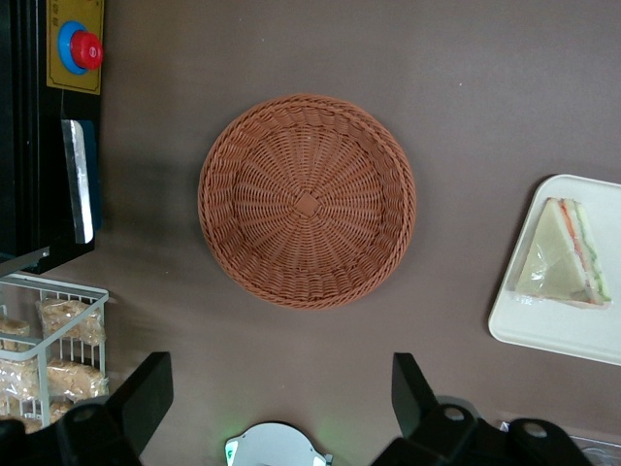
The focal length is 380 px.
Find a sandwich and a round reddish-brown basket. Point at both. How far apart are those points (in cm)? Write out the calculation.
Sandwich: at (563, 256), depth: about 54.4 cm
Round reddish-brown basket: at (308, 201), depth: about 54.1 cm
Gap in the image plane: about 38.0 cm
Depth gap = 54.4 - 54.1 = 0.3 cm
Distance = sqrt(gap in the image plane^2 + depth gap^2) = sqrt(38.0^2 + 0.3^2) = 38.0 cm
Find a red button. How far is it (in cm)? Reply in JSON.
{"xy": [85, 49], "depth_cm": 44.2}
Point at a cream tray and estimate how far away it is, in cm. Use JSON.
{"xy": [553, 335], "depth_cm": 58.4}
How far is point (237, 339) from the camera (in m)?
0.639
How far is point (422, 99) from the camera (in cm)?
50.0
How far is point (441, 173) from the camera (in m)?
0.527
